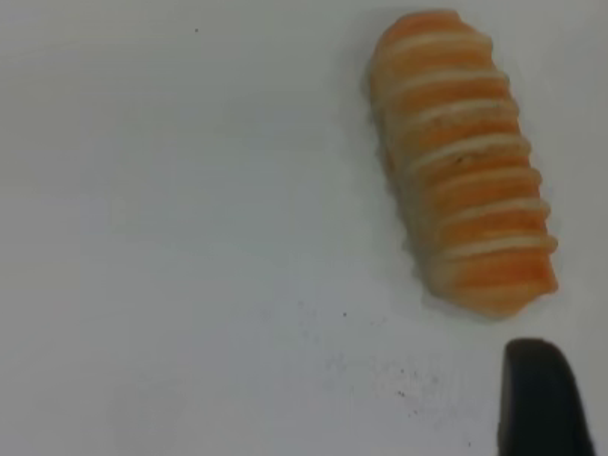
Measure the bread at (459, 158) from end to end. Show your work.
Physical size: about 12.9 cm
Edge pixels: (411, 14), (511, 314)
Apparent size = sqrt((511 - 411)^2 + (314 - 14)^2) = 316 px
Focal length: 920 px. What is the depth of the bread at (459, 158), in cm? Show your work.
Depth = focal length * physical size / apparent size = 920 * 12.9 / 316 = 37.6 cm
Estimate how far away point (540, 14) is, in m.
0.442
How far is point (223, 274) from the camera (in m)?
0.368
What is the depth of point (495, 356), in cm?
37.0
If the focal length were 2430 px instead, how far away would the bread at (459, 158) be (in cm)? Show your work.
Depth = focal length * physical size / apparent size = 2430 * 12.9 / 316 = 99.2 cm
